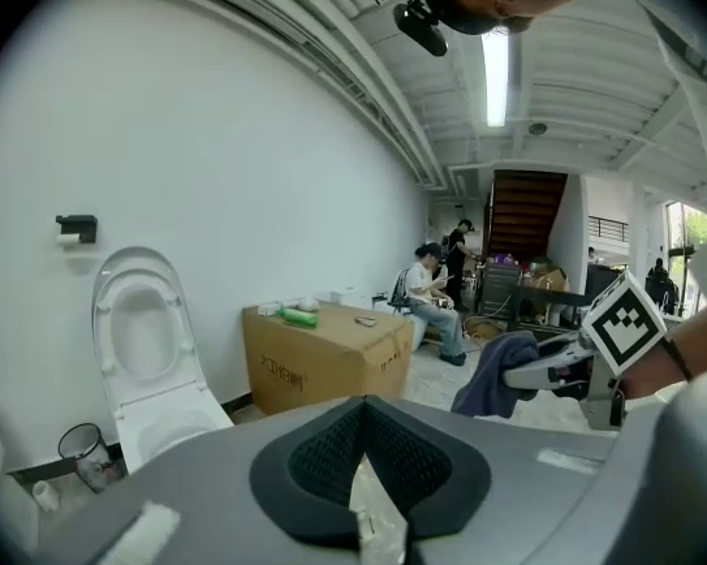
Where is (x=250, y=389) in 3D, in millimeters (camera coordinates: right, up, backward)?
(-681, -683, -1100)

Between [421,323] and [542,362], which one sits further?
[421,323]

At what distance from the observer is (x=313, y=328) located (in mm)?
797

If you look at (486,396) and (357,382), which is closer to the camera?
(486,396)

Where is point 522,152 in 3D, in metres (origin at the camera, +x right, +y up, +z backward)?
(2.324, 1.906, -1.962)

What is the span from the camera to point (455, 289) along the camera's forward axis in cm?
297.8

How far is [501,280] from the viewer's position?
241.7 centimetres

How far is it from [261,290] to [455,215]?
14.936ft

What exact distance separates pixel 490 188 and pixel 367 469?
4.301 meters

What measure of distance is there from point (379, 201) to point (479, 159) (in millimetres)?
1824

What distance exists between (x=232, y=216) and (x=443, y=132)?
2777 mm

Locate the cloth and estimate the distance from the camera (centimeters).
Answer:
[495,370], 19.1 centimeters

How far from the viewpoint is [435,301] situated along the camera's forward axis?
6.213 feet

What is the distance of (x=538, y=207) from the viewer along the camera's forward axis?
2652 mm

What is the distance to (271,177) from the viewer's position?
1.139 metres

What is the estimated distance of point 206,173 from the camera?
826 mm

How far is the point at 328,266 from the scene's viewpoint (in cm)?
164.6

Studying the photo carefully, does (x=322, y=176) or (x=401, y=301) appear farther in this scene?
(x=401, y=301)
